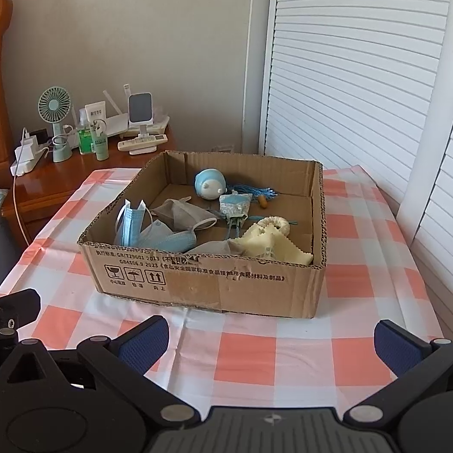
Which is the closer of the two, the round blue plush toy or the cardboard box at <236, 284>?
The cardboard box.
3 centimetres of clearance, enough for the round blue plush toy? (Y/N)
N.
